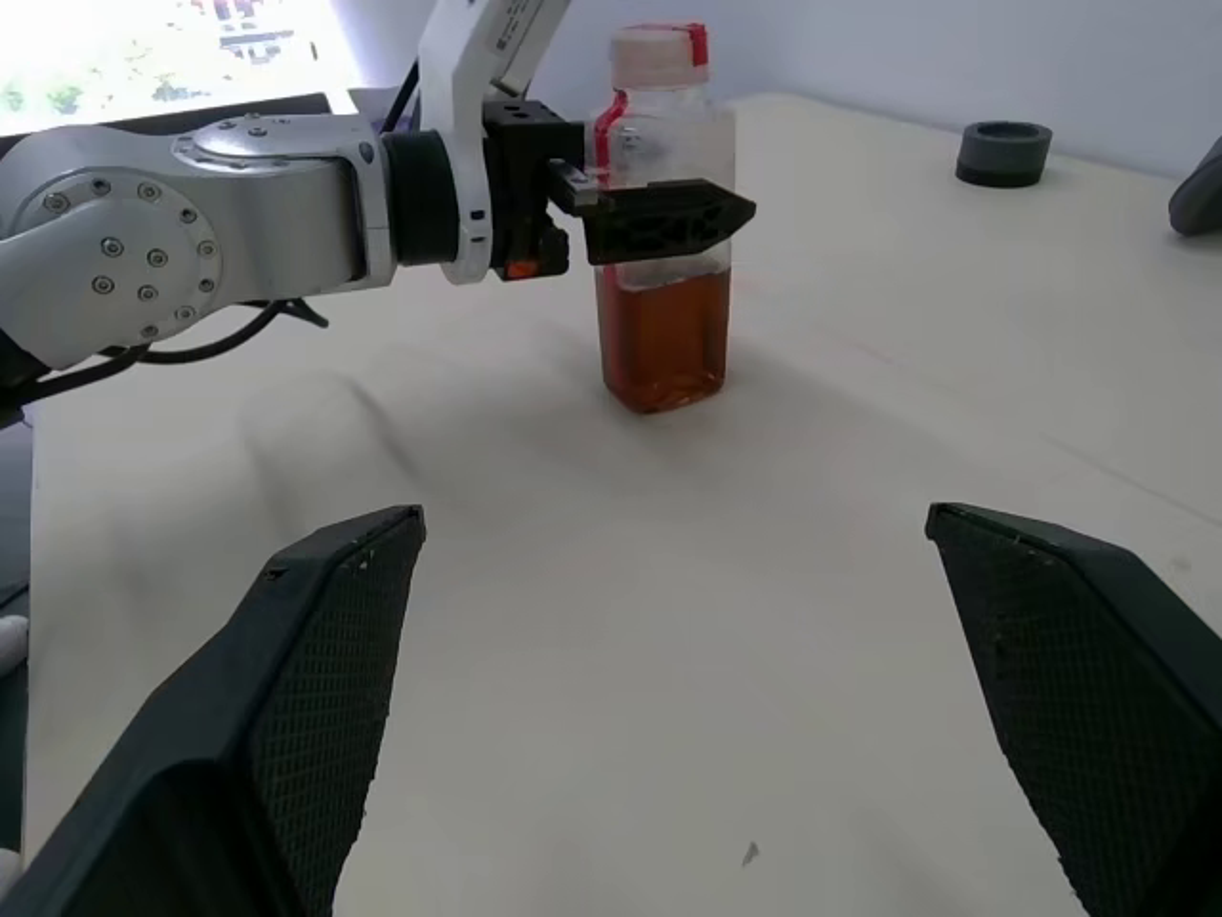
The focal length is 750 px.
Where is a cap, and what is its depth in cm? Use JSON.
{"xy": [655, 56], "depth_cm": 27.2}
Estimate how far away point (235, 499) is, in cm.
32.3
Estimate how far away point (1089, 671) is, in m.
0.070
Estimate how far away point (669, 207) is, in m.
0.282
